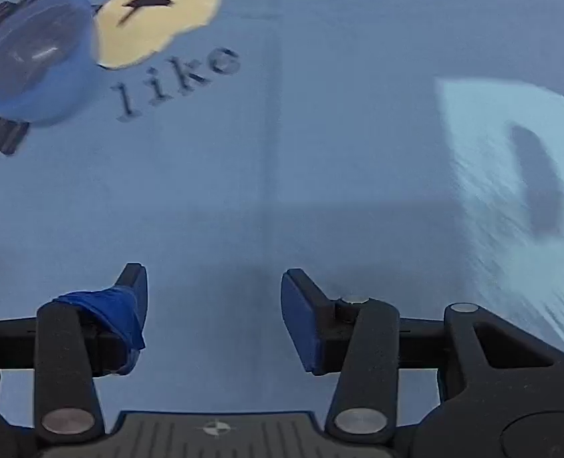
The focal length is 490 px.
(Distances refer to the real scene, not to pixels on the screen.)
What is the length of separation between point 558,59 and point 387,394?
0.849 feet

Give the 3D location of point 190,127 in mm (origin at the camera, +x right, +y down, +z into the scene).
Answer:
(-52, -58, 278)

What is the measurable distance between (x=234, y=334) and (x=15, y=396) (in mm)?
123

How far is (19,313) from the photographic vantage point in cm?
24.8

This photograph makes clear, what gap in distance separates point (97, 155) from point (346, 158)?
148 millimetres

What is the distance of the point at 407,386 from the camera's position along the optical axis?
18.8 centimetres

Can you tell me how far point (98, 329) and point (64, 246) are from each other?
0.181 metres

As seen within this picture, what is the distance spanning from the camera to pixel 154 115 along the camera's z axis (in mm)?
288

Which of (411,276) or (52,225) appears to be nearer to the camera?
(411,276)

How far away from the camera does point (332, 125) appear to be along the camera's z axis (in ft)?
0.851

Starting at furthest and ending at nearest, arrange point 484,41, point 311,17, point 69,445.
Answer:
1. point 311,17
2. point 484,41
3. point 69,445

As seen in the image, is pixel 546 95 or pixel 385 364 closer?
pixel 385 364

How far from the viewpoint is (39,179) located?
0.286 metres

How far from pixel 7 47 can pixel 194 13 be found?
14.1cm

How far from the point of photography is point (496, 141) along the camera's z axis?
23.6 cm

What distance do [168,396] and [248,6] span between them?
24.9 cm

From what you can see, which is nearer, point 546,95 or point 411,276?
point 411,276

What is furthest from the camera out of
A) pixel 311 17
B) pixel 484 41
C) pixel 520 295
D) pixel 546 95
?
pixel 311 17

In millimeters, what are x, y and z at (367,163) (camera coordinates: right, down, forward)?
(43, -32, 246)

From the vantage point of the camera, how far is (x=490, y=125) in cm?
24.1

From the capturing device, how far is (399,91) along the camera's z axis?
26.0 centimetres

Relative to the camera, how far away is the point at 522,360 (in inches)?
3.15

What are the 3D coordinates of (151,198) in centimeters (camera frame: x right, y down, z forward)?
(-7.0, -1.6, 26.3)
